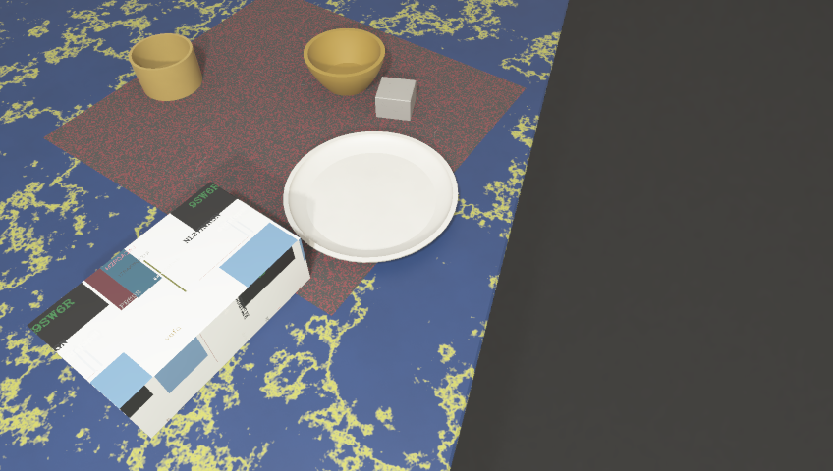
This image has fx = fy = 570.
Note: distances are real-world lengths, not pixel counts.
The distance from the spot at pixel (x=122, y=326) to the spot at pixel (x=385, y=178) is 0.267 m.
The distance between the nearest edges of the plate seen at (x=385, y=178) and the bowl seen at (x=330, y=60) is 0.063 m.
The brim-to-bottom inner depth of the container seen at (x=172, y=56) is 0.036 m.
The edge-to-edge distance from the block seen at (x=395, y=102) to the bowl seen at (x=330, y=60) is 0.008 m.
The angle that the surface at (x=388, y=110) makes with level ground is 90°.
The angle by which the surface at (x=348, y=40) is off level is 69°.
